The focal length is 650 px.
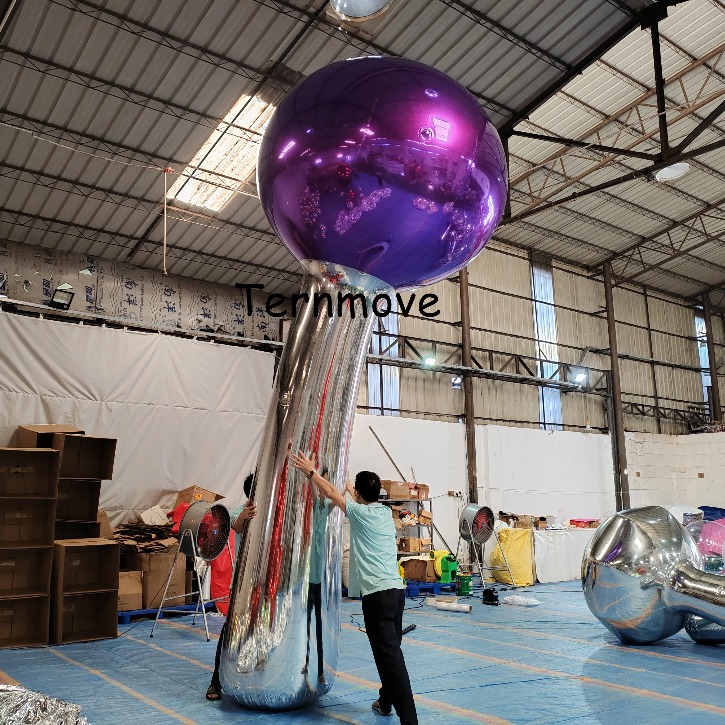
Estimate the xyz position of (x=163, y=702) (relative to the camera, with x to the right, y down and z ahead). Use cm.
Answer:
(-136, 232, 446)

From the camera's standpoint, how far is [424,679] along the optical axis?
16.9 ft

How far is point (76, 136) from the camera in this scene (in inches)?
413

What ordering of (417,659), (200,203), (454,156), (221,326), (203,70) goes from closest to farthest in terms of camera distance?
(454,156), (417,659), (203,70), (200,203), (221,326)

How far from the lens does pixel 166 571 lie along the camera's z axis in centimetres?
890

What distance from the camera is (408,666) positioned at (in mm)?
5664

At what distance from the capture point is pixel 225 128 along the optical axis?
10688mm

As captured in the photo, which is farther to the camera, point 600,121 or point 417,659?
point 600,121

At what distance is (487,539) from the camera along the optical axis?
11695 mm

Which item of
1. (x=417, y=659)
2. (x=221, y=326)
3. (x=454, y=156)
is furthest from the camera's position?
(x=221, y=326)

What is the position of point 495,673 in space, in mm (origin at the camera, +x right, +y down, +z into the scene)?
(1089, 2555, 5371)

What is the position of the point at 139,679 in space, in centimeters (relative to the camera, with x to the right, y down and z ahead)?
(-177, 251, 520)

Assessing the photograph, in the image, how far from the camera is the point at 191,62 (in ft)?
31.5

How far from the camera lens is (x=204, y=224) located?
12750 millimetres

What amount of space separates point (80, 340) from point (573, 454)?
1250cm

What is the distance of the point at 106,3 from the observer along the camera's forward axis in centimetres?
859

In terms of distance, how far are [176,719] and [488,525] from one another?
317 inches

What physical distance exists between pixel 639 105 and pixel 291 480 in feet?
43.0

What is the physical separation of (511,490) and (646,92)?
916cm

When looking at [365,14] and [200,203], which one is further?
[200,203]

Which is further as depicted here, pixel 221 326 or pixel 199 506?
pixel 221 326

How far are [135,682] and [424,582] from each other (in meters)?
7.16

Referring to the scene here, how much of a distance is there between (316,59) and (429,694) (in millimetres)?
8909
